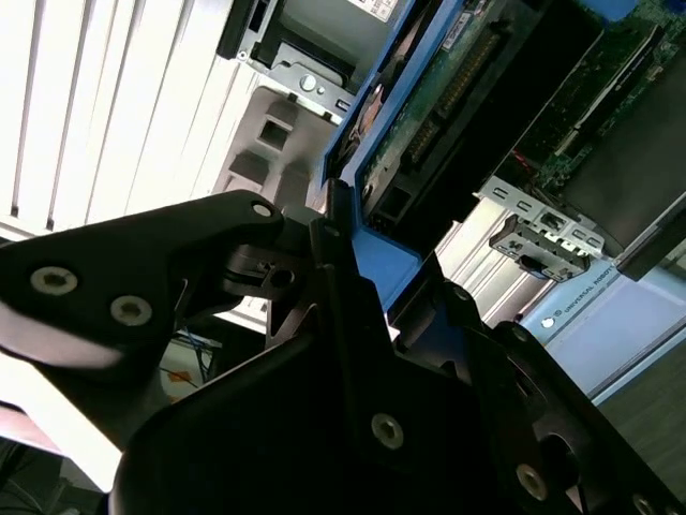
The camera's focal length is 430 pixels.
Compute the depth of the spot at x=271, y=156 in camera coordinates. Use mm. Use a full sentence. The picture puts the spot at x=271, y=156 at a depth of 456 mm.
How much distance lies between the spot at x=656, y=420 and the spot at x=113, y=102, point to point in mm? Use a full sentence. The segment joining the spot at x=656, y=420 and the spot at x=113, y=102 has a length of 2589 mm.
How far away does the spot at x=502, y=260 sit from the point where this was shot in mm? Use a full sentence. In this image, the depth of the spot at x=502, y=260 is roughly 540 mm.
